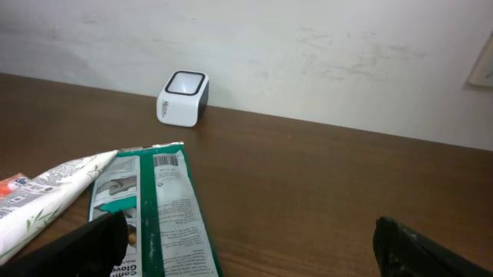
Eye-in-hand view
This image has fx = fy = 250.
Question: I need the approach-axis distance from the fingertips to the barcode at (168, 160). Give it in centimeters. Leave out the unit.
Answer: 27.7

Question: how far forward along the approach axis is the teal packet at (142, 187) relative to the finger tips
Give it in centimeters. Leave out the unit.
Answer: 20.8

Question: Is the teal packet at (142, 187) left or right of the gripper, and by how much, in centimeters?
Answer: left 14.0

Question: Identify whether the barcode at (168, 160) is left or right of the gripper in the image.
Answer: left

